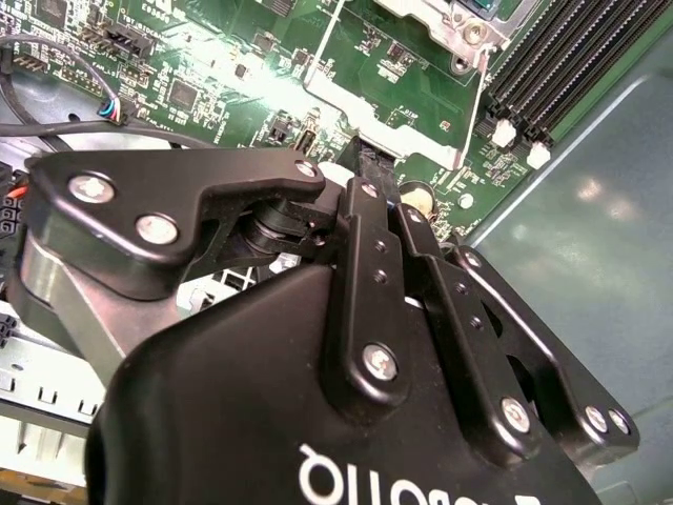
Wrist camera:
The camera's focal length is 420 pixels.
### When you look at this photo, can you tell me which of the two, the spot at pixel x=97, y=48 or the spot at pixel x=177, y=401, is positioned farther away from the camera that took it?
The spot at pixel x=97, y=48

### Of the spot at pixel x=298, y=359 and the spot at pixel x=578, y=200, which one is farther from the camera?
The spot at pixel x=578, y=200

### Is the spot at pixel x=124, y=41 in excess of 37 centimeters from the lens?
No

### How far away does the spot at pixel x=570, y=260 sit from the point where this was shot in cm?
Approx. 19.9 centimeters

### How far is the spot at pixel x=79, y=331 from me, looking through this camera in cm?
Approx. 7.4 centimeters

